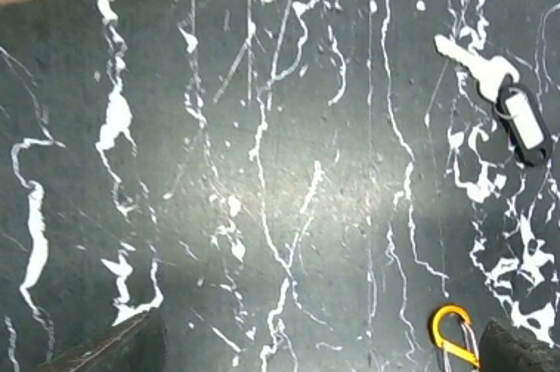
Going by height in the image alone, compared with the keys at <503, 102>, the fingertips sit lower.
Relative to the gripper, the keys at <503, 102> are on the right.
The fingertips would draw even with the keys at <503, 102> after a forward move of 18 centimeters.
